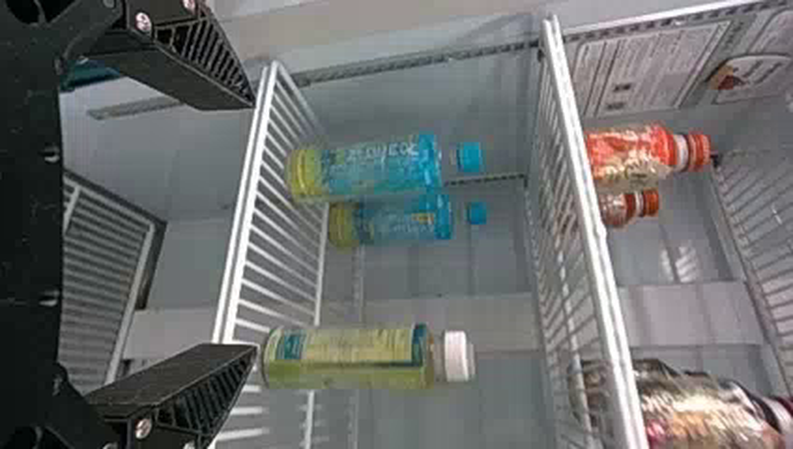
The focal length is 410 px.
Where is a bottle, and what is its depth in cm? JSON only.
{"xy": [395, 358], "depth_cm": 34.1}
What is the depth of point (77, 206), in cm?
67.0
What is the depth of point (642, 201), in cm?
48.9
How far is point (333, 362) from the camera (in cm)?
35.0
